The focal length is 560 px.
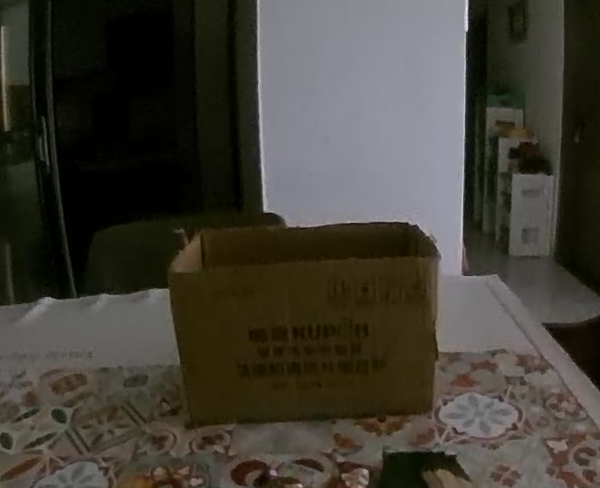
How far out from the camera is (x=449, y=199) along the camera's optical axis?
1648mm

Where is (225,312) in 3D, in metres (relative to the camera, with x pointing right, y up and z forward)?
(-0.063, -0.057, 0.470)

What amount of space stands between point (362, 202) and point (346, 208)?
0.052 metres

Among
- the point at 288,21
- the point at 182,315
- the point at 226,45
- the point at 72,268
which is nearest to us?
the point at 182,315

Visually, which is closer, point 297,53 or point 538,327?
point 538,327

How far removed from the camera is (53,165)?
1.793 meters

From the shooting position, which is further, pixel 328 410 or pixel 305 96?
pixel 305 96

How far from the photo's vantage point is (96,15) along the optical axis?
1707 millimetres

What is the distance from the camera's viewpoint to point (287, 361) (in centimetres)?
48.0

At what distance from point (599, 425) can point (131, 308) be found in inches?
27.40

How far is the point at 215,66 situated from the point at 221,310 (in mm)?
1401

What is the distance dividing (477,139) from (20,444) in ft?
13.490

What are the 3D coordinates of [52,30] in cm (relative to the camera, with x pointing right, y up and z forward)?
(-86.6, 76.6, 170.3)

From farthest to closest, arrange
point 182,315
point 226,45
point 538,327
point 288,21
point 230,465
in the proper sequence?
point 226,45
point 288,21
point 538,327
point 182,315
point 230,465

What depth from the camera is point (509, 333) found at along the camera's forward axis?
65.7cm

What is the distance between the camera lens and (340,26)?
1.542 m

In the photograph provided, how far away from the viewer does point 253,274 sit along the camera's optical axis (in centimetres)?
46.0

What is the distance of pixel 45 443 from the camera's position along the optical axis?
48.8cm

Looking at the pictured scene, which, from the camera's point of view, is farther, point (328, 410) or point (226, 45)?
point (226, 45)

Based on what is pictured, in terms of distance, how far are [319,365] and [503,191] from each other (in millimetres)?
3576

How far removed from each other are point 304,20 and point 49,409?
1.313m

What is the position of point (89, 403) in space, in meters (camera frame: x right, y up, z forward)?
(-0.236, -0.162, 0.565)

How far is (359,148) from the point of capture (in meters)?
1.624
